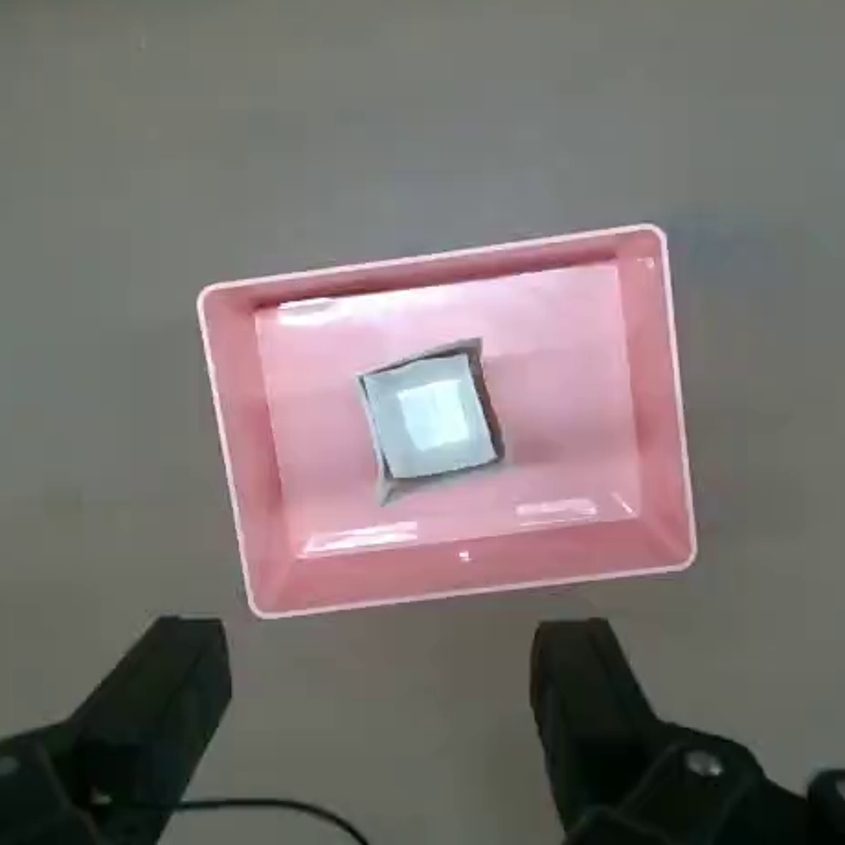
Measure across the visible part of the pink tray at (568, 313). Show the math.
Real size ≈ 32.1 cm
Edges: (222, 452), (679, 395)
Size in the image = sqrt((679 - 222)^2 + (452 - 395)^2) = 461 px
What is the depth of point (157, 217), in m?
0.578
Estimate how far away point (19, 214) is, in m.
0.581
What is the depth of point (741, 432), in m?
0.583
